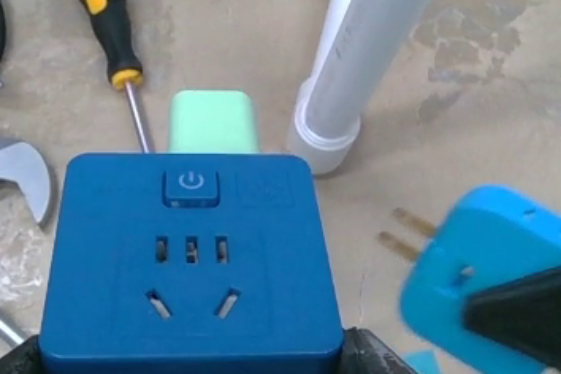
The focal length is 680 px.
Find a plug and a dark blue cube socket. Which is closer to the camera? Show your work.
Plug: pixel (504, 238), depth ≈ 21.6 cm
Dark blue cube socket: pixel (190, 332), depth ≈ 13.0 cm
Depths: 13.0 < 21.6
Answer: dark blue cube socket
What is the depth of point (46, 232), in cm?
36.3
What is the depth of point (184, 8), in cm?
40.9
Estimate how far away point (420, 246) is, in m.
0.377
